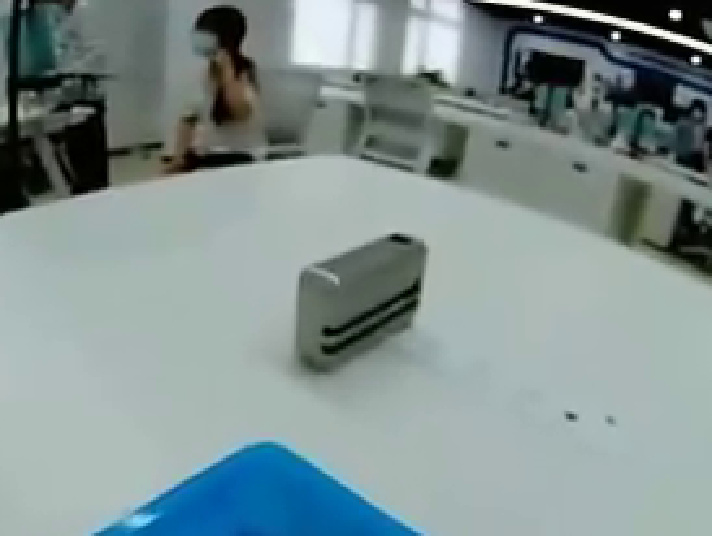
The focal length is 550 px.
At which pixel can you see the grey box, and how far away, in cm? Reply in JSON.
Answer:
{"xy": [362, 300], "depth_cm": 35.5}

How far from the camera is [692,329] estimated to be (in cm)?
54.2

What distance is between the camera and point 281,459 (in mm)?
196

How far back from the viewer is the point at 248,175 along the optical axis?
87.0cm

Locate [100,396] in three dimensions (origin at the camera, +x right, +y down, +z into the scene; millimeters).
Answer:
(-152, 72, 295)

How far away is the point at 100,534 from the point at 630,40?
6.786 m

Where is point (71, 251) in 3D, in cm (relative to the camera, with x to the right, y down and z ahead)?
(-28.6, -2.8, 51.0)

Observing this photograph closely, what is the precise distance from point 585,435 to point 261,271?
310mm

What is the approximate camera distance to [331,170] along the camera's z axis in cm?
96.4

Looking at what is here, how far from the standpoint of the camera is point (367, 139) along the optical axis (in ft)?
10.098

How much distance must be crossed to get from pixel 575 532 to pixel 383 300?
0.197 metres

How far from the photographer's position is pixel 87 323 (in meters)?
0.375

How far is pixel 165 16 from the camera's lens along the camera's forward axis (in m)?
4.542

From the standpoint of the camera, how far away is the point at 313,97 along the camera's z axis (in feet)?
7.767

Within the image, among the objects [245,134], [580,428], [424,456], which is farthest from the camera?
[245,134]

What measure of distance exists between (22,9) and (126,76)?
3.363 metres

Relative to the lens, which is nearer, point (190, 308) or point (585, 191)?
point (190, 308)

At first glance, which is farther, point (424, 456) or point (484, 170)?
point (484, 170)
